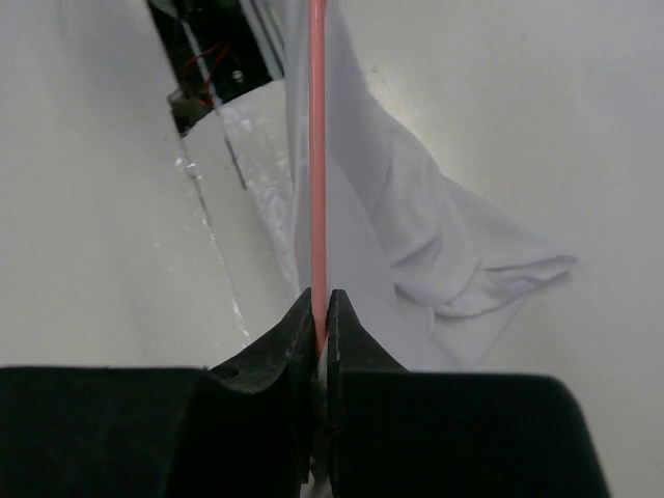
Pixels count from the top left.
Question: From this vantage point, how far off is the spot at x=272, y=309, in cm?
Answer: 44.9 cm.

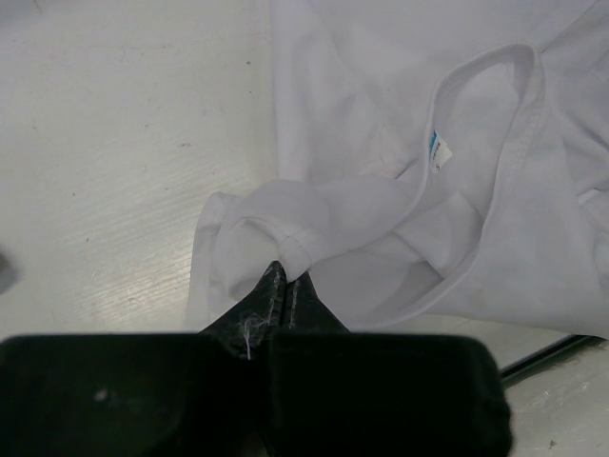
Question: From this vantage point, how far off is the spot at x=65, y=228, in cm?
Answer: 25.7 cm.

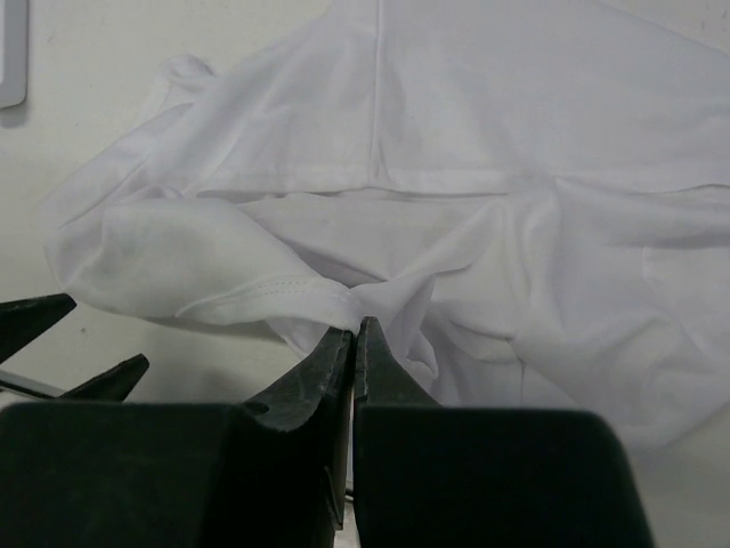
Question: From this vantage point, how far off is the spot at x=55, y=250, in cm?
Answer: 30.7 cm.

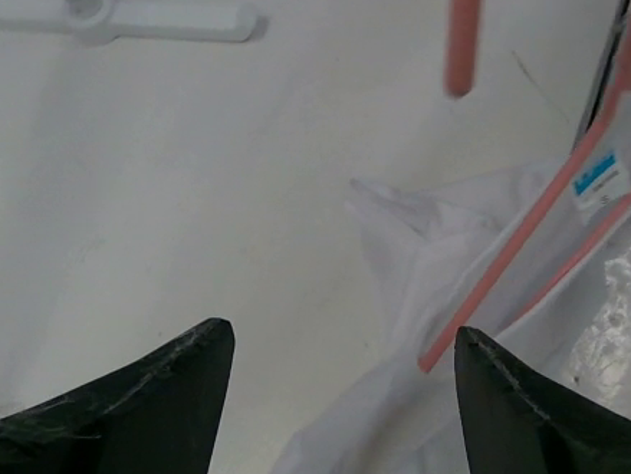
Question: From this vantage point, how far off is the spot at x=217, y=111, in cm?
Answer: 58.5 cm.

